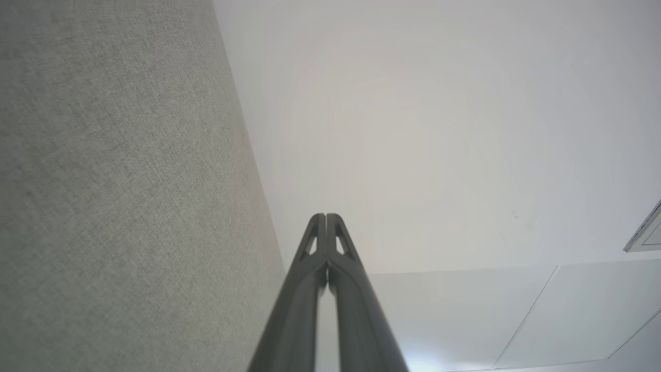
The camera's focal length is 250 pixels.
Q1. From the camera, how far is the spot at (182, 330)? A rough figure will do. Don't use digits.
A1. twenty centimetres

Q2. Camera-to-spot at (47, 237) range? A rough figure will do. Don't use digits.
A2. twelve centimetres

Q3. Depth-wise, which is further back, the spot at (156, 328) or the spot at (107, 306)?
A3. the spot at (156, 328)

